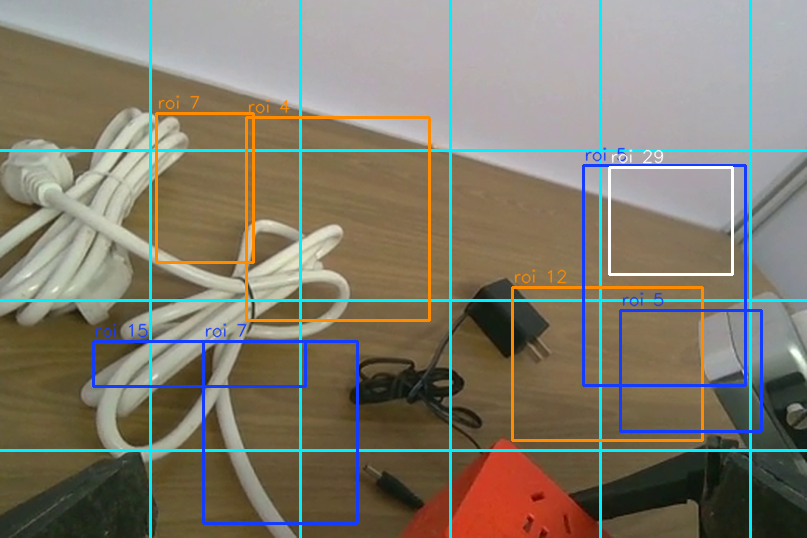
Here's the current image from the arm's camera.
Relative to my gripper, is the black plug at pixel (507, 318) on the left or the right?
right
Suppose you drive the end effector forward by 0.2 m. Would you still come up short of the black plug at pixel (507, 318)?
yep
